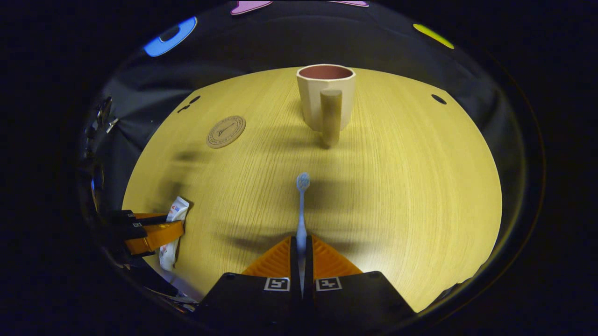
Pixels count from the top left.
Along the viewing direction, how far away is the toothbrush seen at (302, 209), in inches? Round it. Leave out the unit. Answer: 7
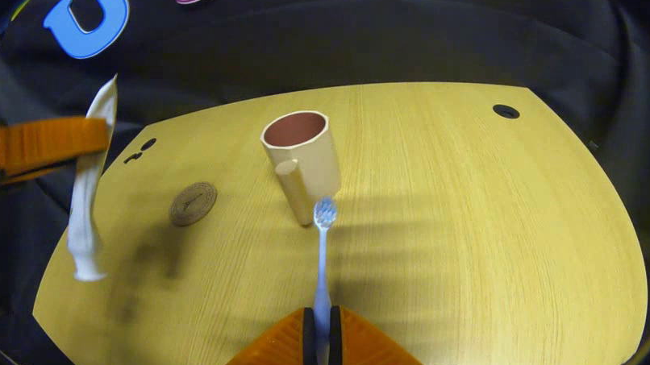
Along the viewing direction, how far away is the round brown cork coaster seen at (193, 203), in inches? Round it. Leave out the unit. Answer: 14
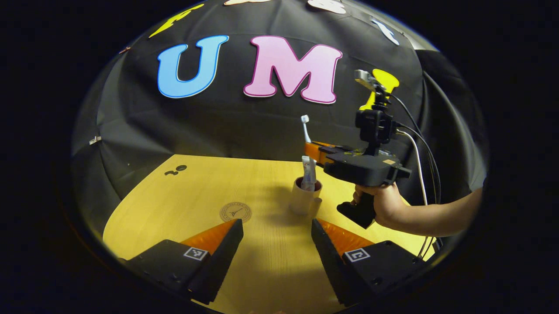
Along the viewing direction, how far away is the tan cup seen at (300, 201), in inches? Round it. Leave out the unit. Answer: 14
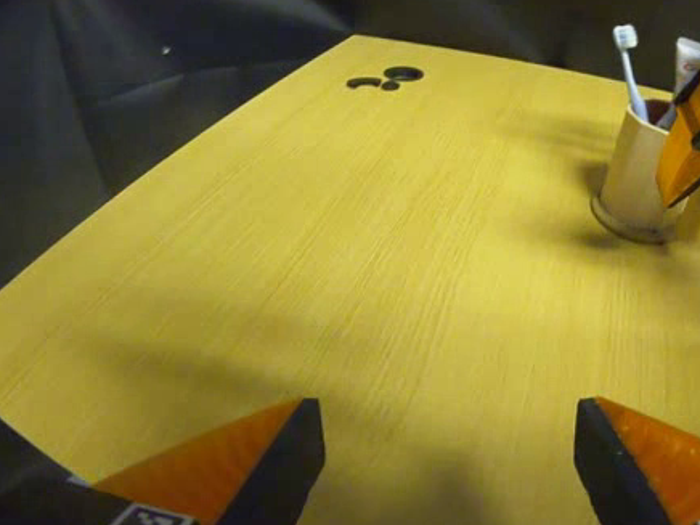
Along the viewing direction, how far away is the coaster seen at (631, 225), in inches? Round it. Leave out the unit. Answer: 15
